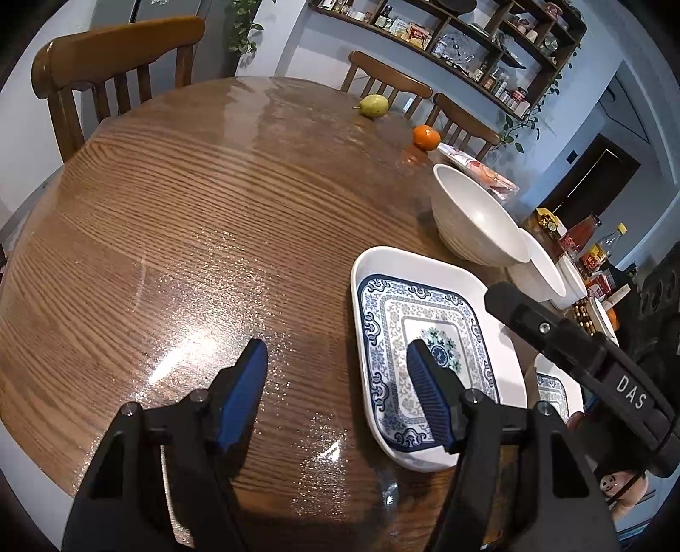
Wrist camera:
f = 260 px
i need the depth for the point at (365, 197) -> 0.249 metres
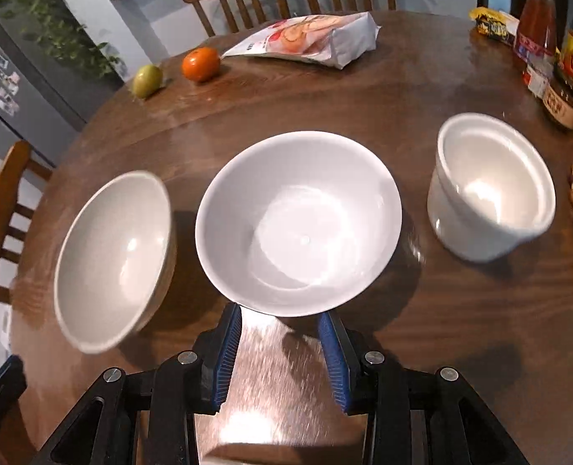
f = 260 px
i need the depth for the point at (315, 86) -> 0.254 metres
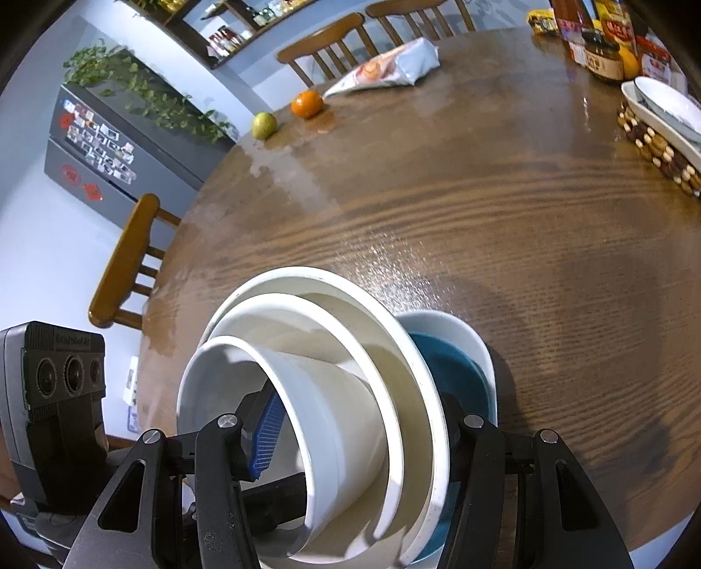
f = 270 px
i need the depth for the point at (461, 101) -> 0.232 metres
